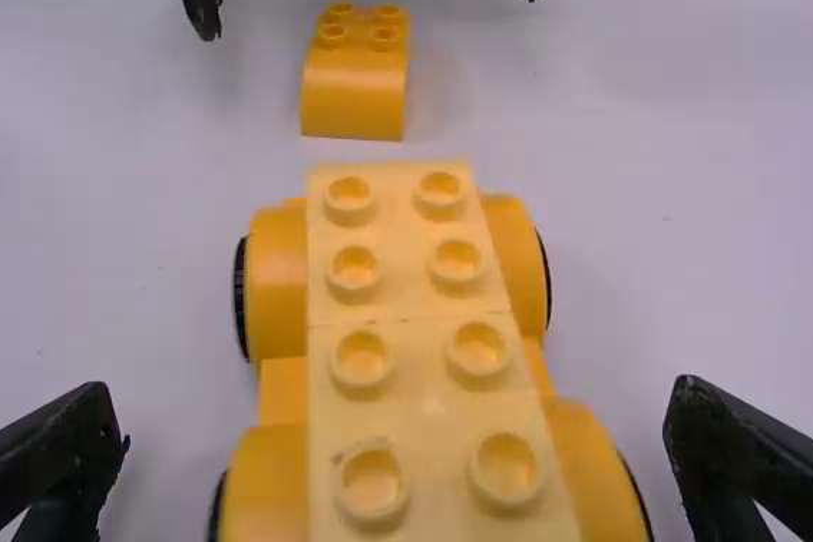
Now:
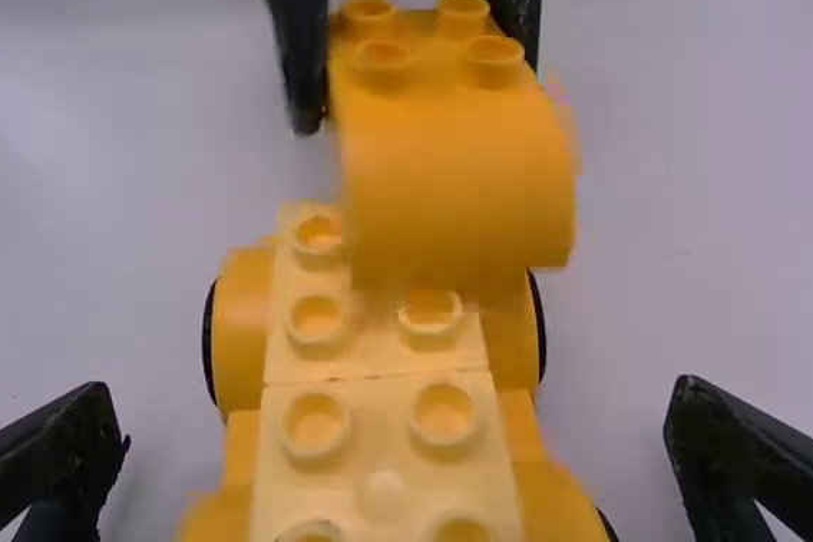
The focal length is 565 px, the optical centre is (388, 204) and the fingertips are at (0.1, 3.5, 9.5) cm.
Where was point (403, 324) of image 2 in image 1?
[436, 273]
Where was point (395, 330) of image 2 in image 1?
[428, 278]
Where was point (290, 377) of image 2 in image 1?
[333, 320]
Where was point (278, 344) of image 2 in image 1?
[319, 292]
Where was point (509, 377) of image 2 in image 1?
[523, 327]
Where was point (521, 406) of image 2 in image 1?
[534, 350]
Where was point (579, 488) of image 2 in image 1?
[597, 419]
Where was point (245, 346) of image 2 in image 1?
[276, 300]
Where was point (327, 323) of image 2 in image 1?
[365, 272]
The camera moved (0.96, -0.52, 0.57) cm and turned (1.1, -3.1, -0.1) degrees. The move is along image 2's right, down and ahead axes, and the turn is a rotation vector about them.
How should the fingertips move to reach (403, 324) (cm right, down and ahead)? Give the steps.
Same point in image 1: (436, 273)
Lens distortion: small
Corrected for the turn = (436, 273) rotated by (-1.1, 3.1, 0.1) degrees = (467, 285)
Shift in x = 467 - 403 = 64 px
Pixels from centre = 467 - 388 = 79 px
Depth = (focal length × move right - pixels from centre × move ahead) / shift = (565 × 0.96 - 79 × 0.57) / 64 = (542.4 - 45.03) / 64 = 497.37 / 64 = 7.8 cm
Right of the camera = (x - centre x) × depth / focal length = (403 - 388) × 7.8 / 565 = 0.2 cm
Down from the camera = (y - centre y) × depth / focal length = (324 - 204) × 7.8 / 565 = 1.7 cm
From the fingertips = (right, down, depth) - fingertips = (0.2, 1.7, 7.8) - (0.1, 3.5, 9.5) = (0.1, -1.8, -1.7) cm
If I closed now, would that point be between the fingertips? no
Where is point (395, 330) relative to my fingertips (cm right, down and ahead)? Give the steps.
Same point in image 1: (428, 278)
Lens distortion: small
Corrected for the turn = (428, 278) rotated by (-1.1, 3.1, 0.1) degrees = (459, 290)
Shift in x = 459 - 395 = 64 px
Pixels from centre = 459 - 388 = 71 px
Depth = (focal length × move right - pixels from centre × move ahead) / shift = (565 × 0.96 - 71 × 0.57) / 64 = (542.4 - 40.47) / 64 = 501.93 / 64 = 7.8 cm
Right of the camera = (x - centre x) × depth / focal length = (395 - 388) × 7.8 / 565 = 0.1 cm
Down from the camera = (y - centre y) × depth / focal length = (330 - 204) × 7.8 / 565 = 1.7 cm
From the fingertips = (right, down, depth) - fingertips = (0.1, 1.7, 7.8) - (0.1, 3.5, 9.5) = (0.0, -1.8, -1.7) cm
If I closed now, would that point be between the fingertips? no
